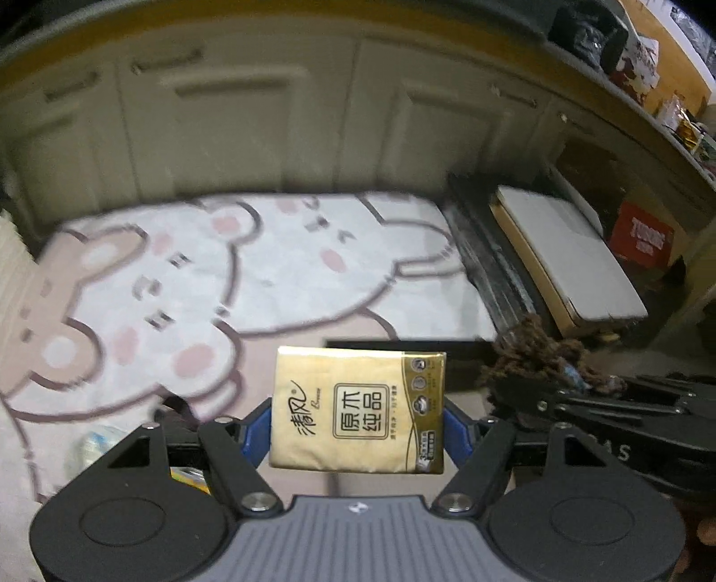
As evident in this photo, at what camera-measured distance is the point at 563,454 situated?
0.072 metres

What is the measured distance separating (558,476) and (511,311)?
395 millimetres

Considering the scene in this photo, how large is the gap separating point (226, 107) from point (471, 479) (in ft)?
1.698

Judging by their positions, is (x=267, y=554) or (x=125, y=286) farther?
(x=125, y=286)

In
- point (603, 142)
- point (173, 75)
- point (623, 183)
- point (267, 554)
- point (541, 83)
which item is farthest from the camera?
point (623, 183)

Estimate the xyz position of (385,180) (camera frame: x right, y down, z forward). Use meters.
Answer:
(0.051, -0.262, 0.555)

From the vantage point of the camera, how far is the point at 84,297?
1.170 ft

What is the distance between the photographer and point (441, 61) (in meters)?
0.369

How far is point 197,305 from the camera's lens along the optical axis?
381 millimetres

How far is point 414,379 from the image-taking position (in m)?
0.134

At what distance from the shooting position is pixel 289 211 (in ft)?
1.642

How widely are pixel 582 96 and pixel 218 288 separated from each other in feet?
2.330

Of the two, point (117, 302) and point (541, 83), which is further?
point (541, 83)

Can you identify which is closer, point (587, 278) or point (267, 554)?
point (267, 554)

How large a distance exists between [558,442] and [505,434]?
0.055ft

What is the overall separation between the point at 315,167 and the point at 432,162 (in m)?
0.210

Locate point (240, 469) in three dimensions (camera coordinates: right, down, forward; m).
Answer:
(-0.028, 0.035, 0.072)

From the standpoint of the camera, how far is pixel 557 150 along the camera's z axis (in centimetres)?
52.9

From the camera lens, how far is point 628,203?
0.435 metres

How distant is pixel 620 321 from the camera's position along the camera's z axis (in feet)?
1.141

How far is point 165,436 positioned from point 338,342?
23.4 cm

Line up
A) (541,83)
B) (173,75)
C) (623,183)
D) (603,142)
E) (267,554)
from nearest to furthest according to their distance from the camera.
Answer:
(267,554) < (173,75) < (541,83) < (603,142) < (623,183)

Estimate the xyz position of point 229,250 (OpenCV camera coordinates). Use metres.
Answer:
(-0.180, -0.107, 0.439)
